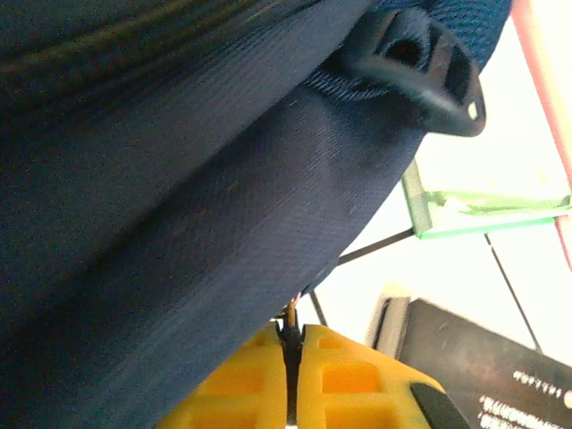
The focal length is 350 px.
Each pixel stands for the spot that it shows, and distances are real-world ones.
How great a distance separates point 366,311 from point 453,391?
0.04m

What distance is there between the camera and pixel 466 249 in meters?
0.17

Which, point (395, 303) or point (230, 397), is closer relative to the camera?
point (230, 397)

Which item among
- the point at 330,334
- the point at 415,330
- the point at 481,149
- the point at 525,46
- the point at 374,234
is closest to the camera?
the point at 330,334

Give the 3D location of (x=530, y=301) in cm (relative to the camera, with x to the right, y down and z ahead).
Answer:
(12.4, 4.3, 17.7)

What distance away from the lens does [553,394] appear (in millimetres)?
148

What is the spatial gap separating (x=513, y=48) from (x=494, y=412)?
0.21 meters

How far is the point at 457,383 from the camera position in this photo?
13.6cm

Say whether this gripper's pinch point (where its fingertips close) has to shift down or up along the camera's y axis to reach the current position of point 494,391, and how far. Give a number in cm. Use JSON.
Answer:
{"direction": "down", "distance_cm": 3.6}

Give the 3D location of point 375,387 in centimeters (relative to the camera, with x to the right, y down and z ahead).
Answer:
(1.8, 3.4, 6.9)

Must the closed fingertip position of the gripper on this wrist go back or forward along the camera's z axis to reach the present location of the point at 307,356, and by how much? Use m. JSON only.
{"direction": "back", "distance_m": 0.020}

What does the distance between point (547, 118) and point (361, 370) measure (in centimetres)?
22.5

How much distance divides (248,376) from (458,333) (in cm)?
10.6

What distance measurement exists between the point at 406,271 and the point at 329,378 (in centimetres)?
10.4

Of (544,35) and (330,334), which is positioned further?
(544,35)

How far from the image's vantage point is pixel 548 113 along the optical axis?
217 millimetres

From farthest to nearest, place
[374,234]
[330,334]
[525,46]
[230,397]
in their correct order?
[525,46] → [374,234] → [330,334] → [230,397]

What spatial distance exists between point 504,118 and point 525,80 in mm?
38

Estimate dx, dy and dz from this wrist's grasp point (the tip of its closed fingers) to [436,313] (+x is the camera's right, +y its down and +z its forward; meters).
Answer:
(0.059, 0.004, 0.047)

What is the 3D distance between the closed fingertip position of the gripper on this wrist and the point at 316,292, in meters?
0.06

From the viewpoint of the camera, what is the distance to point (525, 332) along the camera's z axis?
0.17 metres

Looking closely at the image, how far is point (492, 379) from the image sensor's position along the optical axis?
5.57 inches

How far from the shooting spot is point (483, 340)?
14.5 cm

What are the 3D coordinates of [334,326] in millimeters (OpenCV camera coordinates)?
(21, 45, 145)

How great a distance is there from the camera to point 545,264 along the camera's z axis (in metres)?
0.19

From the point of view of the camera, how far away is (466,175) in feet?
0.61

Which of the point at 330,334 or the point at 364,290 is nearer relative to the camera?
the point at 330,334
